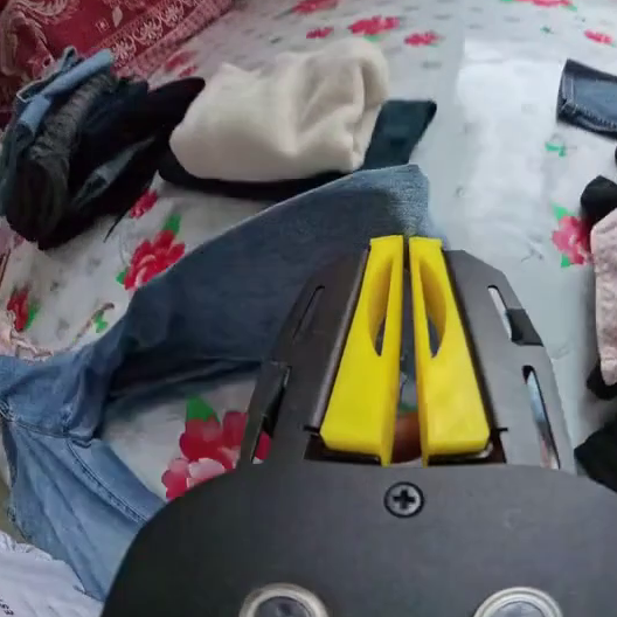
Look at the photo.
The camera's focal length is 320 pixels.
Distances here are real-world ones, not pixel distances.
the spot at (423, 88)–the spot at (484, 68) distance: 0.130 metres
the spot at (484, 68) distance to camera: 0.413 metres
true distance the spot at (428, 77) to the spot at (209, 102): 0.372 metres
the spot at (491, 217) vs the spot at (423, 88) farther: the spot at (423, 88)
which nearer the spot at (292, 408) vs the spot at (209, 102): the spot at (292, 408)
